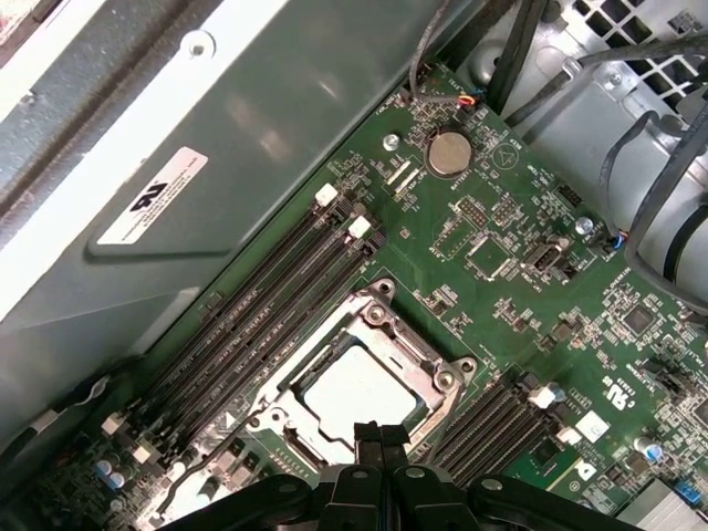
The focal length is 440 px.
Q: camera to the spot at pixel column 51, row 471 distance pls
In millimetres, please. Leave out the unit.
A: 224
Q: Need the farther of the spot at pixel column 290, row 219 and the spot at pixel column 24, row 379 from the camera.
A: spot at pixel column 290, row 219
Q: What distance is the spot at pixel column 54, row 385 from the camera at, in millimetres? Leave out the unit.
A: 163
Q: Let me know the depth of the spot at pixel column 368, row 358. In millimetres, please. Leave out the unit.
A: 208
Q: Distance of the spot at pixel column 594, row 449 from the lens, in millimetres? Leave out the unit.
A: 216
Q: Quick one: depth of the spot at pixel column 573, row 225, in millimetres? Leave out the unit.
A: 210
